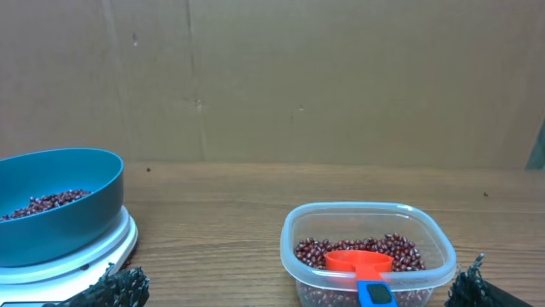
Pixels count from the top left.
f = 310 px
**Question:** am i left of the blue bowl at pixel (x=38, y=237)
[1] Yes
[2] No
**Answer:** [2]

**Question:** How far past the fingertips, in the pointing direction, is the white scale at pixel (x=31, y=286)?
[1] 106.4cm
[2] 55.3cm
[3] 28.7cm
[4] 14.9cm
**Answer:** [4]

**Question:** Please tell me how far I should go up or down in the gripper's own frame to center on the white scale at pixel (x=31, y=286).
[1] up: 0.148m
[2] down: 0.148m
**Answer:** [2]

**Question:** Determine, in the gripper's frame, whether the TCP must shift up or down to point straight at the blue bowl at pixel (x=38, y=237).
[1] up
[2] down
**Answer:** [2]

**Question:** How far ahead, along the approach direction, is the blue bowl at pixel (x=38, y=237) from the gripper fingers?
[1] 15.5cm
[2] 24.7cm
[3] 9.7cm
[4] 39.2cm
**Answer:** [1]

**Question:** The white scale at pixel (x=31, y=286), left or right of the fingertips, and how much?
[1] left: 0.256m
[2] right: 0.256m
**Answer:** [1]

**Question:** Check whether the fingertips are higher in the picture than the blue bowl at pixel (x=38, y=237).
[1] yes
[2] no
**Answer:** [2]

